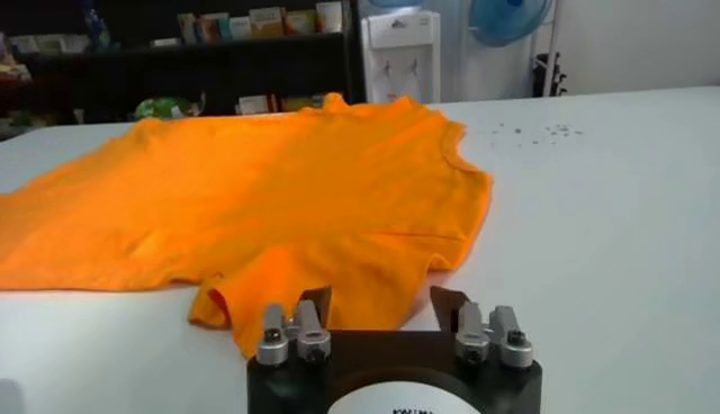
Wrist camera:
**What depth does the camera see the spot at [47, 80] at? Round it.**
1.84 m.

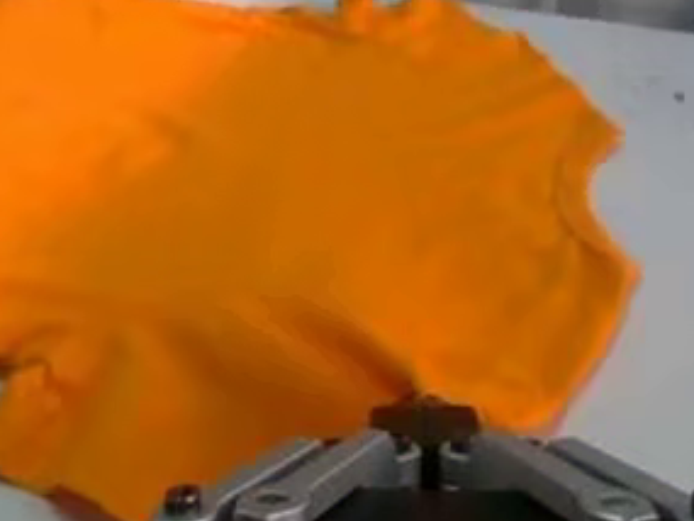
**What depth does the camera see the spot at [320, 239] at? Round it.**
0.38 m.

